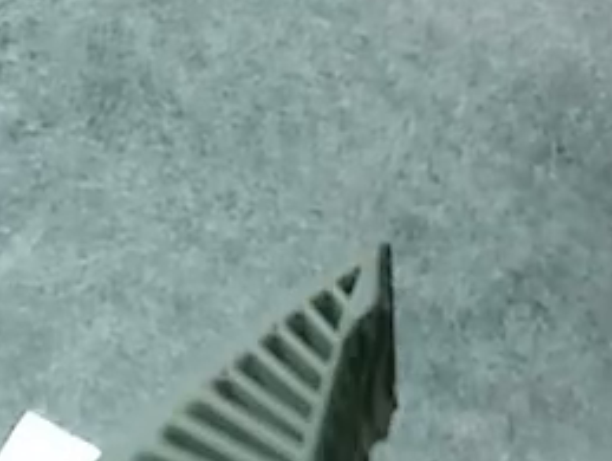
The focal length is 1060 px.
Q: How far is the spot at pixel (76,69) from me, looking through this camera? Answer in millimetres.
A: About 225 mm.
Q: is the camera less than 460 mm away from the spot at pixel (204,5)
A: yes
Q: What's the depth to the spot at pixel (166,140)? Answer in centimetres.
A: Depth: 22 cm.
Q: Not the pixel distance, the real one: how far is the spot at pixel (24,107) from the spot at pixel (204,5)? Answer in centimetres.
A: 4 cm or so.
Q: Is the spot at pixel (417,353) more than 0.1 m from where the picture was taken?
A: yes
